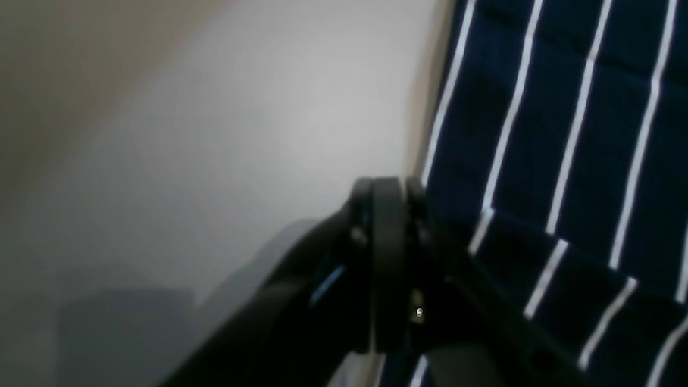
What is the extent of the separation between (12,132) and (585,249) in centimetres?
23.0

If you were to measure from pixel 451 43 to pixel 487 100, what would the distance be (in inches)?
1.09

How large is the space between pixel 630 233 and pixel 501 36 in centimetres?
9.3

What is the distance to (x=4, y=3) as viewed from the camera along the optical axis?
0.193 m

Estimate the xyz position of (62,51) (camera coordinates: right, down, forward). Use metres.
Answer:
(-0.115, -0.058, 0.185)

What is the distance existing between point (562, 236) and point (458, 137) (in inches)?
2.16

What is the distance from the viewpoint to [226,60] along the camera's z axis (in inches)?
6.94

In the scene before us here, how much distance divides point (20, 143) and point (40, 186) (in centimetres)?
2.1

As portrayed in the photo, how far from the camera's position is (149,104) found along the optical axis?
17.6 cm

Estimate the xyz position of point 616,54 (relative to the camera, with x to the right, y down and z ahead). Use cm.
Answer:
(11.1, -5.7, 16.1)

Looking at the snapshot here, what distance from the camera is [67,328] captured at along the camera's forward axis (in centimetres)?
16.0

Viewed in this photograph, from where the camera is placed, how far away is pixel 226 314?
0.505 ft

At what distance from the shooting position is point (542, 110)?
0.158m

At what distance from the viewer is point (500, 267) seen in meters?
0.147

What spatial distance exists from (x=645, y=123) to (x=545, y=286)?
78 millimetres

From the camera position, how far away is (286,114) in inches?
6.62

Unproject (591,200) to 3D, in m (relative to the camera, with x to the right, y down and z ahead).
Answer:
(0.095, 0.002, 0.150)

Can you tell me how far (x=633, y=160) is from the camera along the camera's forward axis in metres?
0.152
